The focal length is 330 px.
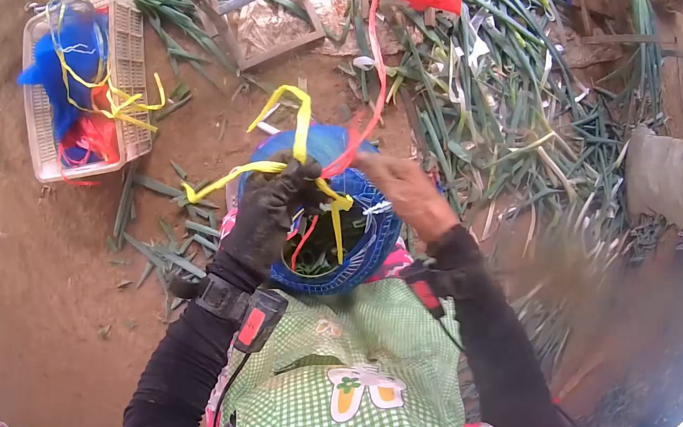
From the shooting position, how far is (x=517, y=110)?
1110mm

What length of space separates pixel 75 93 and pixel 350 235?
0.959 m

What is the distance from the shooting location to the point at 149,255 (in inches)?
44.96

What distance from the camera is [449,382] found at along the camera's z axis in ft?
1.523

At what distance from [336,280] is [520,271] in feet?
4.154

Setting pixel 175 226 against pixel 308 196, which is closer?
pixel 308 196

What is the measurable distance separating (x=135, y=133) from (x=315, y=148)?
0.758 metres

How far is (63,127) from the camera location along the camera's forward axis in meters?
0.814

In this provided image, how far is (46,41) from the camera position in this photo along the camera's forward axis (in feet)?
1.900

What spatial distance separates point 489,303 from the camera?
12.30 inches

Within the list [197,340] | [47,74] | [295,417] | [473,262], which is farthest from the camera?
[47,74]

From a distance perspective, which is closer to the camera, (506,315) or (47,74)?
(506,315)

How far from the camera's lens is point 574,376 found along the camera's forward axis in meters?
1.855

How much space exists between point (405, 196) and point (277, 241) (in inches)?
5.45

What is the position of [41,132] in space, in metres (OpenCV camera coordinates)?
(-1.031, -0.301, 0.774)

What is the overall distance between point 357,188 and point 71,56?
0.959 metres

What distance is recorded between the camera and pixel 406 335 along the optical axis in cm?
52.6

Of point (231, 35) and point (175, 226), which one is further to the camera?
point (175, 226)

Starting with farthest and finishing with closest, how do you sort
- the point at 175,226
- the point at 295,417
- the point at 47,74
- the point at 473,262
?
the point at 175,226 → the point at 47,74 → the point at 473,262 → the point at 295,417

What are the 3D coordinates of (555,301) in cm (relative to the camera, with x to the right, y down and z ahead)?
(120.3, 46.7, 152.0)

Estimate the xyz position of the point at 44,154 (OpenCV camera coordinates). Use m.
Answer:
(-1.074, -0.233, 0.832)

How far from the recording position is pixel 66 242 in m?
1.058

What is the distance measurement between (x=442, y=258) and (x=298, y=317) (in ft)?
0.760
